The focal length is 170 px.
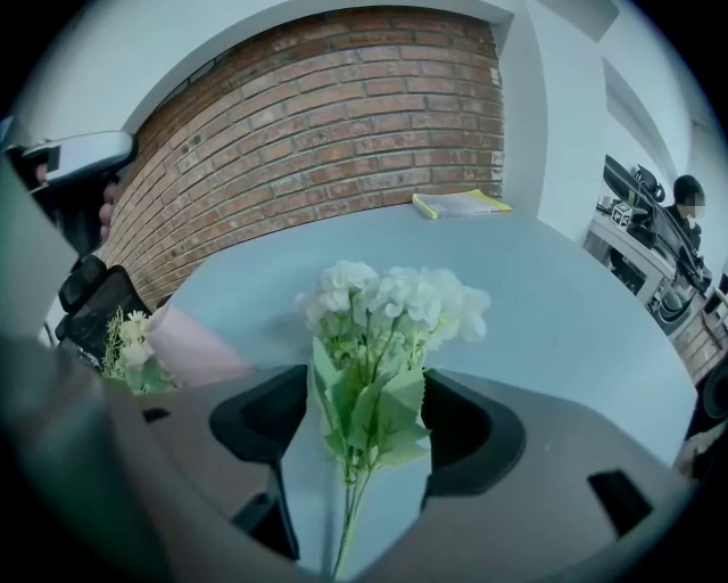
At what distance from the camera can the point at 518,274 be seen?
217 mm

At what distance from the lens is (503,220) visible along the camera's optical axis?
36.2 cm

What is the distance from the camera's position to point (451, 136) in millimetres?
411

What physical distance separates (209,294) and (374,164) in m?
0.605

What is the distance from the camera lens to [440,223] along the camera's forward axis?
39.1 centimetres

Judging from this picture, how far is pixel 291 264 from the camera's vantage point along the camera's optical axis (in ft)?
1.214

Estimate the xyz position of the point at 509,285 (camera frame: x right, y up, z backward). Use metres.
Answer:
(0.216, 0.001, -0.207)

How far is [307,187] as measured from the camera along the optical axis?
514mm

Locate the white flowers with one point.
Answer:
(388, 301)

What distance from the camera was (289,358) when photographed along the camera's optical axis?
19.1 cm

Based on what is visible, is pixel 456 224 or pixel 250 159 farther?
pixel 250 159

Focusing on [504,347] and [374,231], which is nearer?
[504,347]

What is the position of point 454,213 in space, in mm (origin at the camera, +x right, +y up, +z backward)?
(248, 193, -407)

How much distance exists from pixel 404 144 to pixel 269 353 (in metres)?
0.633

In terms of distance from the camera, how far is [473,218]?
1.281ft

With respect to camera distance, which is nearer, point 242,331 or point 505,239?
point 242,331

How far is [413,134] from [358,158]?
0.189 m

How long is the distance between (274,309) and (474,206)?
56.0 centimetres
